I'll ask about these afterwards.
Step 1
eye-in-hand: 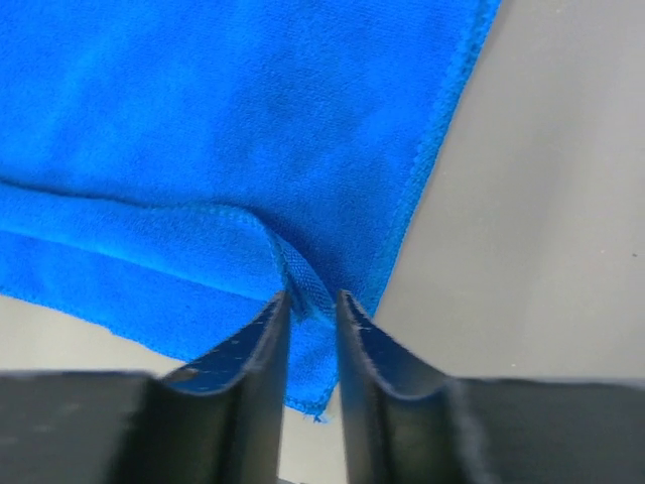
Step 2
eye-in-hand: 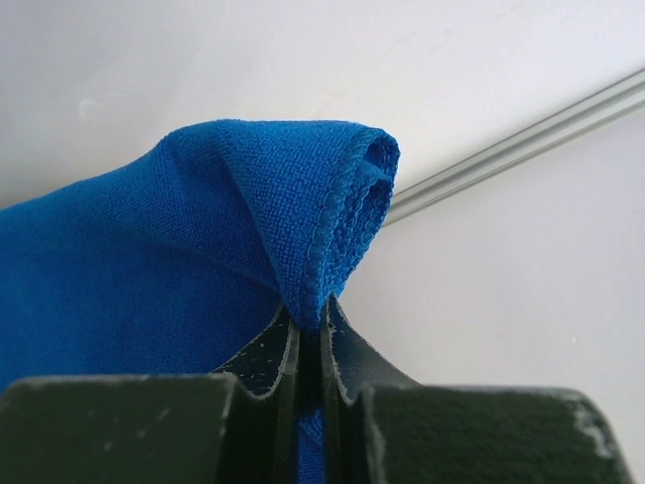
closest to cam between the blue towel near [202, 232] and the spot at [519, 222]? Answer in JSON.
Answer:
{"estimate": "blue towel near [202, 232]"}
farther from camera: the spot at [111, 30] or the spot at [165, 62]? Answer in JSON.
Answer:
{"estimate": "spot at [165, 62]"}
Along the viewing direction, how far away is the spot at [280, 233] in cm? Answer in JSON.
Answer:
{"estimate_cm": 11.2}
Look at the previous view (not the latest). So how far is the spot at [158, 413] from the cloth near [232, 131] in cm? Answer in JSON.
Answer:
{"estimate_cm": 14.9}
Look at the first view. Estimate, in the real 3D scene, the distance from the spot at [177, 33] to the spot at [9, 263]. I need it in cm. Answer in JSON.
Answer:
{"estimate_cm": 14.3}
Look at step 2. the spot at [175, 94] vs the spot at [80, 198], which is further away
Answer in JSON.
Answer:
{"estimate": "spot at [175, 94]"}
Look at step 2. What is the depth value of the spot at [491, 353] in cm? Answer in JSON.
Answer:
{"estimate_cm": 51.5}
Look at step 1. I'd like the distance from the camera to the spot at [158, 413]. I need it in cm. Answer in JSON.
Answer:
{"estimate_cm": 3.4}
